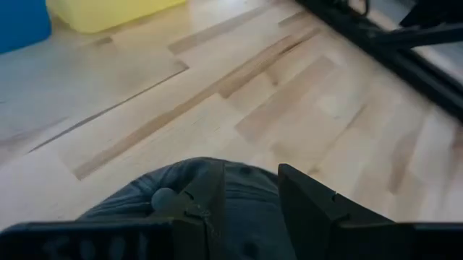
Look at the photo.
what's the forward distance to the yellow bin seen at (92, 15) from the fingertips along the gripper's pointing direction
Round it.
0.18 m along the approach axis.
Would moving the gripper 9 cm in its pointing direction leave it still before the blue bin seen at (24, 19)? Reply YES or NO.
YES.
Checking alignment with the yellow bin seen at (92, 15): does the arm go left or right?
From what I can see, left.
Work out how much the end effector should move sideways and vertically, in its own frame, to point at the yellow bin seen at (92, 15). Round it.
You'd move 0.16 m left and 0.09 m up.
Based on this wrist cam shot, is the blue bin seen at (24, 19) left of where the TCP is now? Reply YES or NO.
YES.
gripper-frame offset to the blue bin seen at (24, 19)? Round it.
Shift 0.20 m left, 0.08 m up and 0.14 m forward.
